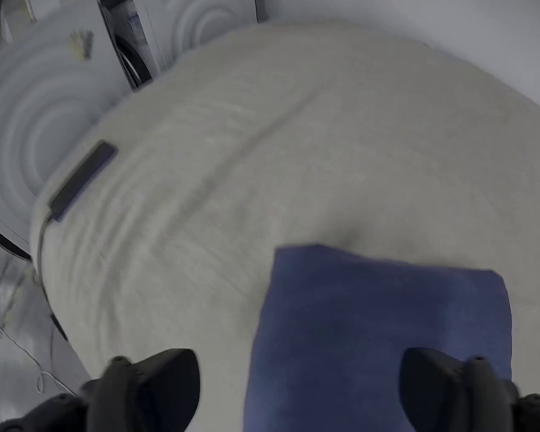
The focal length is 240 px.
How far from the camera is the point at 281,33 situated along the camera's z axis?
61.2cm

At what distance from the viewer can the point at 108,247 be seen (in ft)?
0.871

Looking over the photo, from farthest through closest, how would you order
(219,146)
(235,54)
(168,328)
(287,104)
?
1. (235,54)
2. (287,104)
3. (219,146)
4. (168,328)

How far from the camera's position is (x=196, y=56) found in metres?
0.584

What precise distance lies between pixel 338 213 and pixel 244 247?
0.102m

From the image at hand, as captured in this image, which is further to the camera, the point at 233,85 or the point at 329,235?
the point at 233,85

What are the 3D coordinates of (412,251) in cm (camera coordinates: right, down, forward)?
(13.8, 3.3, 20.2)

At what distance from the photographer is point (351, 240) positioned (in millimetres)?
219

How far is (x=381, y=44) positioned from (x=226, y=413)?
854 millimetres

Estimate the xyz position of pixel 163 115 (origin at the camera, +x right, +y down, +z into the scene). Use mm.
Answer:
(-205, -194, 407)

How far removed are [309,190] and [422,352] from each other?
20.3cm

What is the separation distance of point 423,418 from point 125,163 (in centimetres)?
45.1

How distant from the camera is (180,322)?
0.202 meters

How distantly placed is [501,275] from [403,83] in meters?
0.391

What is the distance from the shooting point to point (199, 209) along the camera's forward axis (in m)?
0.267

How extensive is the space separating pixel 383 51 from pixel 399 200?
0.517 m

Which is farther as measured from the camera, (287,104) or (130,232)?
(287,104)

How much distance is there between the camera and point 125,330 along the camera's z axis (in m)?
0.205

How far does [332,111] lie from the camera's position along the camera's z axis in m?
0.331

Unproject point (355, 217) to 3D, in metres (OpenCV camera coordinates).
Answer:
(0.086, 0.001, 0.231)

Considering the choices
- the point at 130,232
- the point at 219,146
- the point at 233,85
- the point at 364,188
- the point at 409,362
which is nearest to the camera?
the point at 409,362

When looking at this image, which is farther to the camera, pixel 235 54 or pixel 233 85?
pixel 235 54

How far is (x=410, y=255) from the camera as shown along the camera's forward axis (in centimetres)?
20.0
